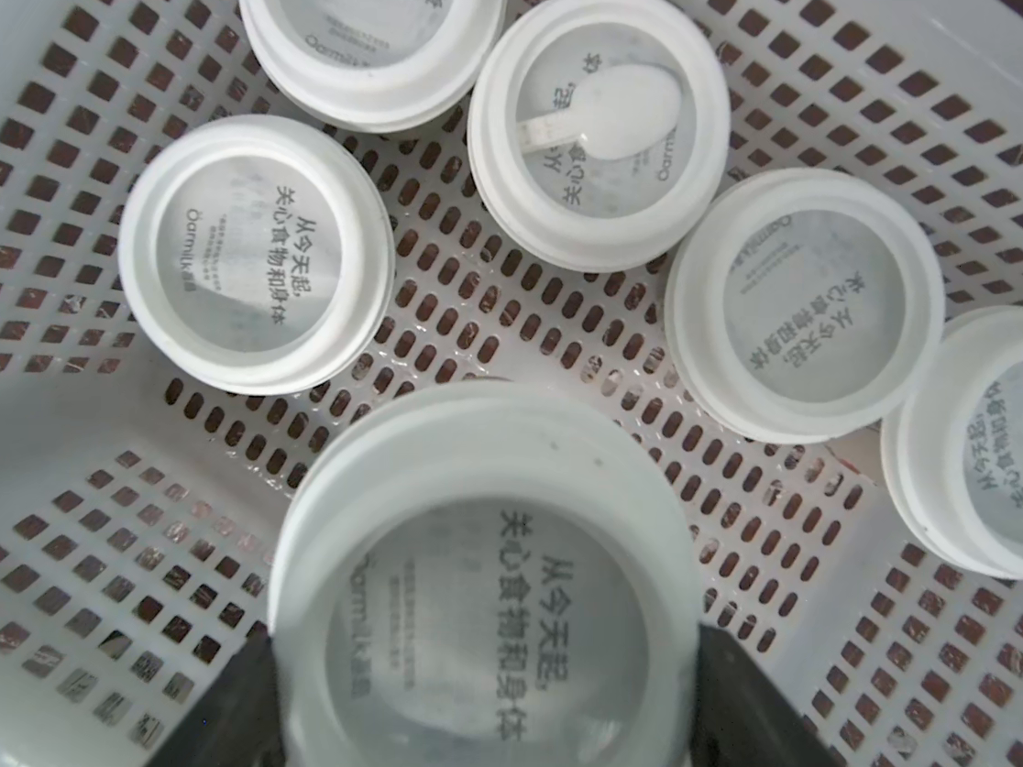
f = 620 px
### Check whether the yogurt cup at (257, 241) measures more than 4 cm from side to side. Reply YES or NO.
YES

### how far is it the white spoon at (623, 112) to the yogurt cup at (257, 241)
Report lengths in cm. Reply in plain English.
Measured in 3D, the distance from the white spoon at (623, 112) to the yogurt cup at (257, 241) is 10.5 cm.

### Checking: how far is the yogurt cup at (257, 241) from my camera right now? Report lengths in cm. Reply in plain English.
From the viewpoint of this photo, the yogurt cup at (257, 241) is 16.9 cm away.

